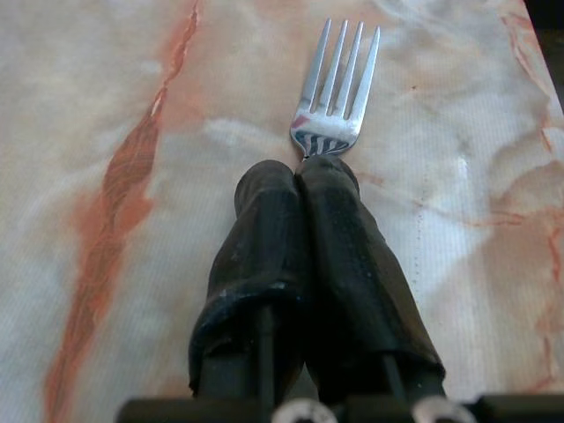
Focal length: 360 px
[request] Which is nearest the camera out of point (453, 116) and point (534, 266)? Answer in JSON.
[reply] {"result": "point (534, 266)"}
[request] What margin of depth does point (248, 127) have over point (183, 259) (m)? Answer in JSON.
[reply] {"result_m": 0.025}
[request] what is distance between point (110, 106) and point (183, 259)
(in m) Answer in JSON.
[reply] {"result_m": 0.077}
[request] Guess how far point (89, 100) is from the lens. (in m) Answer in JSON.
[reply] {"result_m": 0.144}
